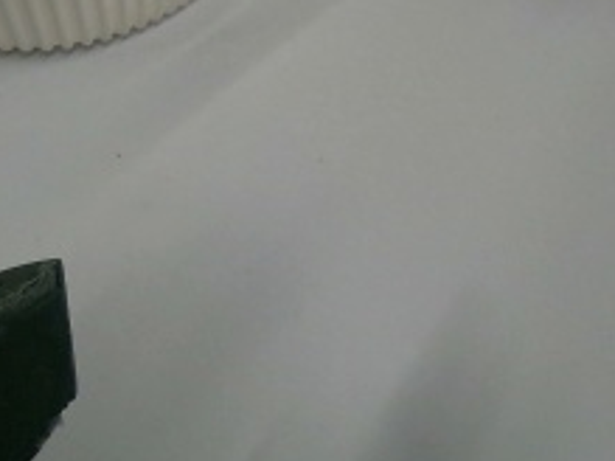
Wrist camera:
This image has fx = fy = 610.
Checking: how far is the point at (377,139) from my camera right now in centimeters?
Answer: 21.7
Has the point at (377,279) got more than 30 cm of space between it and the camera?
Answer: no
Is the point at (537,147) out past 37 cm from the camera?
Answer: no
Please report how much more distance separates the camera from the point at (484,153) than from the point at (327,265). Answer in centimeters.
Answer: 3.6
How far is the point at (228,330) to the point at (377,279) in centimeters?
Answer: 4.6
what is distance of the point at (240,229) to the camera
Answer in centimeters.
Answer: 18.7
